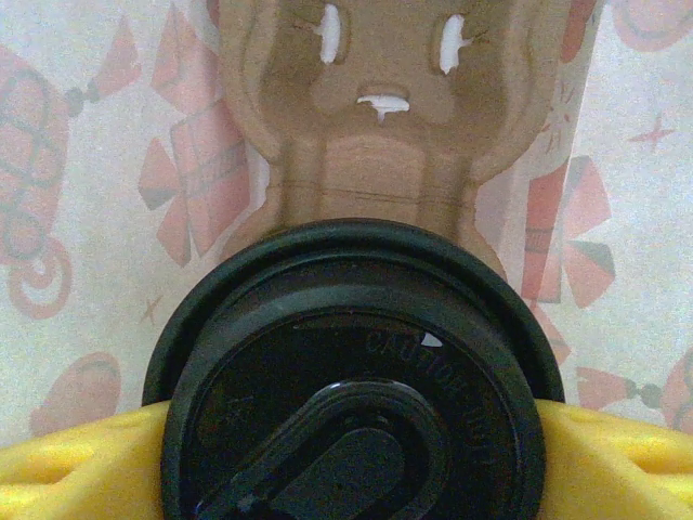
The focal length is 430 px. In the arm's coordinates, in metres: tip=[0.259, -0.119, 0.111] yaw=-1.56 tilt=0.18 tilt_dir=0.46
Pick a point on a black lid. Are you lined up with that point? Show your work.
Black lid: pixel (358, 325)
Where the gripper would land: (354, 418)
Offset right in the image ≈ 0.002 m
Offset up in the image ≈ 0.029 m
Image right, in the arm's axes = (cos(yaw), sin(yaw)) = (cos(-1.56), sin(-1.56)) = (0.011, -1.000)
Image up, in the arm's axes = (-sin(yaw), cos(yaw)) = (1.000, 0.011)
Move = offset right × image right + offset up × image up = 0.002 × (0.011, -1.000) + 0.029 × (1.000, 0.011) = (0.029, -0.002) m
New position = tip + move = (0.259, -0.119) + (0.029, -0.002) = (0.288, -0.121) m
Length of the move = √(0.029² + (-0.002)²) = 0.029 m
Lined up (within 0.02 m)? 0.029 ≥ 0.02, so no
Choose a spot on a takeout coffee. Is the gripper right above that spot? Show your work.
Takeout coffee: pixel (352, 367)
Where the gripper would land: (354, 418)
Offset right in the image ≈ 0.000 m
Offset up in the image ≈ 0.021 m
Image right, in the arm's axes = (cos(yaw), sin(yaw)) = (cos(-1.56), sin(-1.56)) = (0.011, -1.000)
Image up, in the arm's axes = (-sin(yaw), cos(yaw)) = (1.000, 0.011)
Move = offset right × image right + offset up × image up = 0.000 × (0.011, -1.000) + 0.021 × (1.000, 0.011) = (0.021, 0.000) m
New position = tip + move = (0.259, -0.119) + (0.021, 0.000) = (0.280, -0.119) m
Length of the move = √(0.021² + 0.000²) = 0.021 m
Lined up (within 0.02 m)? 0.021 ≥ 0.02, so no
